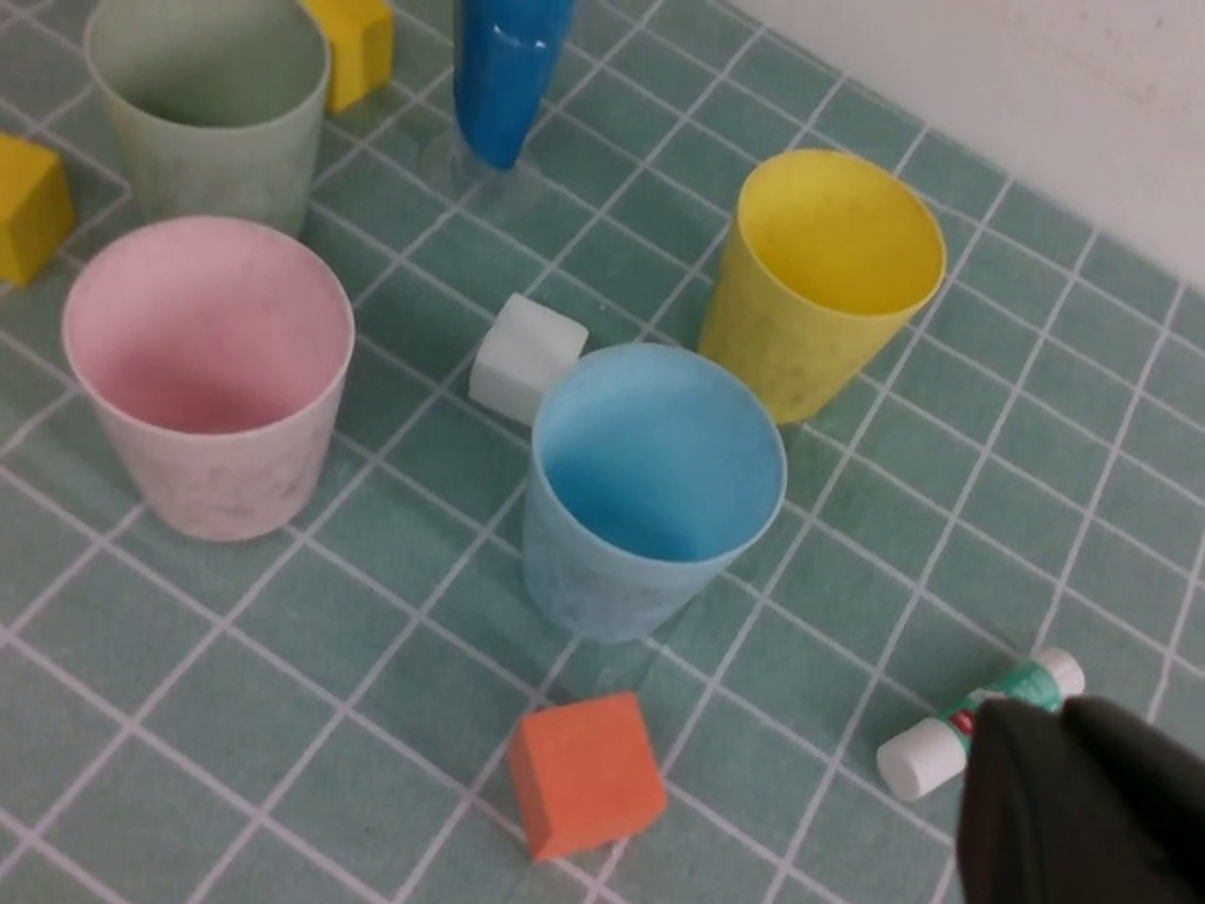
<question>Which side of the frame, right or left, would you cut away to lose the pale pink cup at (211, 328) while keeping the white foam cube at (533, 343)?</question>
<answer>left</answer>
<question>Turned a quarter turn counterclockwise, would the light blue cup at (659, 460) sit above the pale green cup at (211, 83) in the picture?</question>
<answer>yes</answer>
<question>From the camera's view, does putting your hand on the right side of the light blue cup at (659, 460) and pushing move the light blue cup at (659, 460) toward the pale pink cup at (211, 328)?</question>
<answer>yes</answer>
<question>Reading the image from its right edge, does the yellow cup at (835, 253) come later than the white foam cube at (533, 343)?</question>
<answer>no</answer>
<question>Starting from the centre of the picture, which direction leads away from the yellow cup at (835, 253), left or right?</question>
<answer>left</answer>
